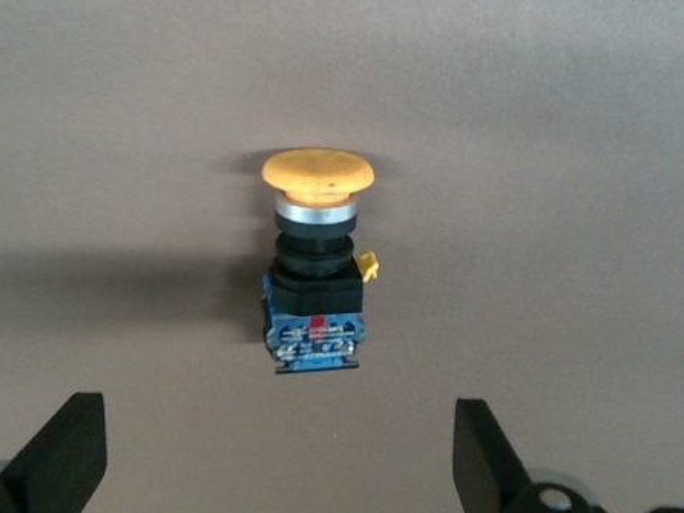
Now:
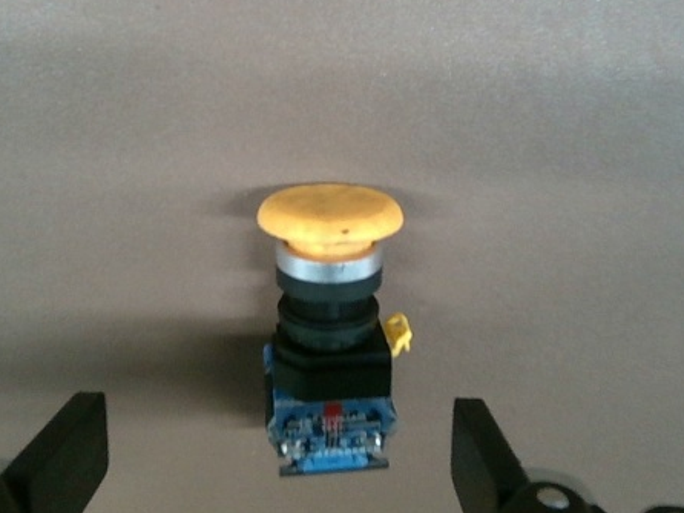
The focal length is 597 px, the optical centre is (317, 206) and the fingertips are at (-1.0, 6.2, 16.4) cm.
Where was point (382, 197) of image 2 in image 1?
[358, 160]
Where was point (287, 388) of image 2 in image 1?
[283, 306]
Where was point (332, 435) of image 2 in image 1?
[316, 342]
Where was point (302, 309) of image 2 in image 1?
[296, 244]
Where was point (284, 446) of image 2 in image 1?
[279, 350]
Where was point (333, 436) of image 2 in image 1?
[317, 343]
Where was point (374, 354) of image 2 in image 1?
[350, 279]
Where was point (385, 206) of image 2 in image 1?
[361, 167]
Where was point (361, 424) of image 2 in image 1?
[338, 334]
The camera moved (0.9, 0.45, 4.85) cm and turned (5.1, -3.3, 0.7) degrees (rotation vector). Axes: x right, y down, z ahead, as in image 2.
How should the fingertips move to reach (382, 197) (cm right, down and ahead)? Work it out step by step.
Same point in image 1: (358, 160)
Lens distortion: small
Without the rotation = (358, 160) rotated by (-5.1, 3.3, -0.7) degrees = (392, 212)
Disparity in y = 212 - 197 = 15 px
Pixels from centre = 212 - 206 = 6 px
Depth = (focal length × move down - pixels from centre × move ahead) / disparity = (597 × 0.45 - 6 × 4.85) / 15 = (268.65 - 29.1) / 15 = 239.55 / 15 = 16.0 cm
Right of the camera = (x - centre x) × depth / focal length = (382 - 317) × 16.0 / 597 = 1.7 cm
Down from the camera = (y - centre y) × depth / focal length = (197 - 206) × 16.0 / 597 = -0.2 cm
Offset = (right, down, depth) - fingertips = (1.7, -0.2, 16.0) - (-1.0, 6.2, 16.4) = (2.7, -6.4, -0.4) cm
If I closed now, would that point be between the fingertips? no
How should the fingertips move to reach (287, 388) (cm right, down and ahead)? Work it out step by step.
Same point in image 1: (283, 306)
Lens distortion: small
Without the rotation = (283, 306) rotated by (-5.1, 3.3, -0.7) degrees = (319, 362)
Disparity in x = 319 - 287 = 32 px
Pixels from centre = 319 - 317 = 2 px
Depth = (focal length × move right - pixels from centre × move ahead) / disparity = (597 × 0.9 - 2 × 4.85) / 32 = (537.3 - 9.7) / 32 = 527.6 / 32 = 16.5 cm
Right of the camera = (x - centre x) × depth / focal length = (287 - 317) × 16.5 / 597 = -0.8 cm
Down from the camera = (y - centre y) × depth / focal length = (388 - 206) × 16.5 / 597 = 5.0 cm
Offset = (right, down, depth) - fingertips = (-0.8, 5.0, 16.5) - (-1.0, 6.2, 16.4) = (0.2, -1.2, 0.1) cm
If I closed now, would that point be between the fingertips? maybe
